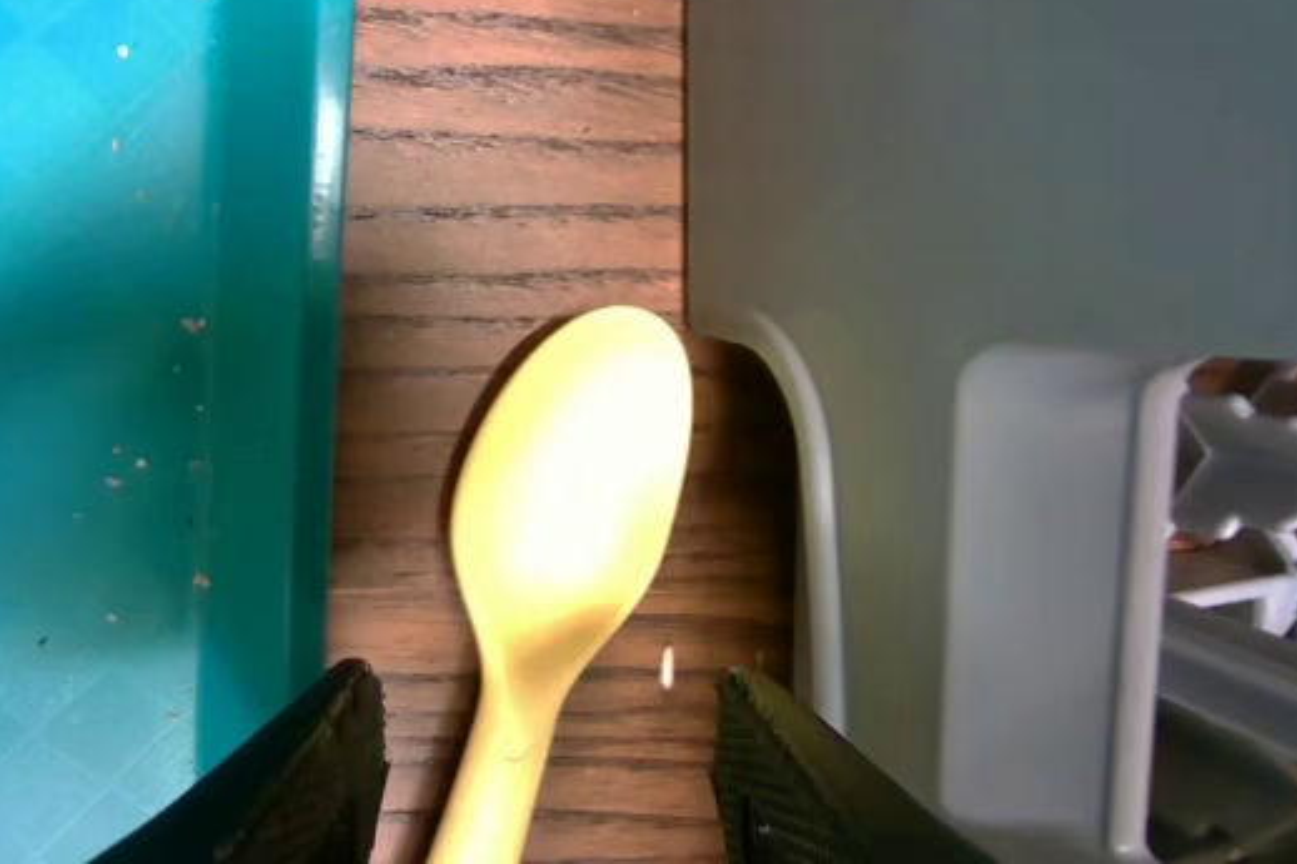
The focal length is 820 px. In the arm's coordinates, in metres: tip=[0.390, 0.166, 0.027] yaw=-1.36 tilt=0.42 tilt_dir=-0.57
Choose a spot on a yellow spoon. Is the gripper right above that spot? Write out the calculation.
Yellow spoon: pixel (567, 492)
Spot straight below the gripper: (501, 638)
Offset right in the image ≈ 0.009 m
Offset up in the image ≈ 0.021 m
Image right, in the arm's axes = (cos(yaw), sin(yaw)) = (cos(-1.36), sin(-1.36)) = (0.209, -0.978)
Image up, in the arm's axes = (-sin(yaw), cos(yaw)) = (0.978, 0.209)
Move = offset right · image right + offset up · image up = 0.009 · (0.209, -0.978) + 0.021 · (0.978, 0.209) = (0.022, -0.004) m
Target = tip + move = (0.390, 0.166) + (0.022, -0.004) = (0.412, 0.162) m
Distance to move = √(0.022² + (-0.004)²) = 0.022 m
Lined up (within 0.02 m)? 0.022 ≥ 0.02, so no
